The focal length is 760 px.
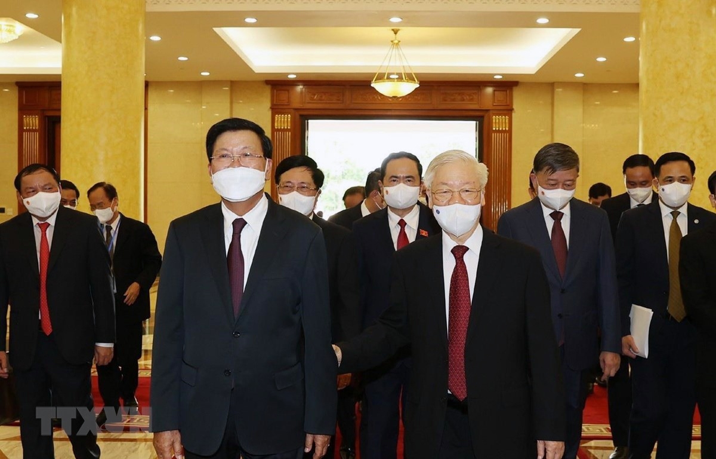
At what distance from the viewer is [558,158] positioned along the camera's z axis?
4.12 metres

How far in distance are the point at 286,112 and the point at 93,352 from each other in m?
12.3

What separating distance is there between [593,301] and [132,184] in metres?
6.42

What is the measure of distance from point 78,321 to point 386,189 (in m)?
2.02

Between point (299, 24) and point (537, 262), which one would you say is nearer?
point (537, 262)

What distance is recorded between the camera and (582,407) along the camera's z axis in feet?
13.5

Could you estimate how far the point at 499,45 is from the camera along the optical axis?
14625 millimetres

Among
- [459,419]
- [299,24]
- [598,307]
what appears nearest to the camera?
[459,419]

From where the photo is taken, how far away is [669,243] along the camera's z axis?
15.1 ft

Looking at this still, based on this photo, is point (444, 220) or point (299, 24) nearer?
point (444, 220)

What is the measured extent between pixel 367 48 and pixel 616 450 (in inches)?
439

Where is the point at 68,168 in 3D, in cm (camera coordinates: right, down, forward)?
(-340, -72, 897)

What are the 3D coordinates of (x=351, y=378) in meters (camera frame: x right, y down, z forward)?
(-0.04, 0.82, 4.21)

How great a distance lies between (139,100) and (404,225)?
560cm

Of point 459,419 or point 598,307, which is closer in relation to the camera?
point 459,419

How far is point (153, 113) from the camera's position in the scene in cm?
1675

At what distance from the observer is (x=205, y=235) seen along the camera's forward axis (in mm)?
2859

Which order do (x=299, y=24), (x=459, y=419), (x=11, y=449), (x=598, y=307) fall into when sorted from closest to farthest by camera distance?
(x=459, y=419) < (x=598, y=307) < (x=11, y=449) < (x=299, y=24)

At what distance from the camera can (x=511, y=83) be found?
1625 centimetres

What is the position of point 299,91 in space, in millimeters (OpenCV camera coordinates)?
(-1252, -2960, 16438)

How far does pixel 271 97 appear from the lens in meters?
16.4

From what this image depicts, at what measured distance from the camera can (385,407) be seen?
4422 mm

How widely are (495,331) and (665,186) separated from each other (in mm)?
2446
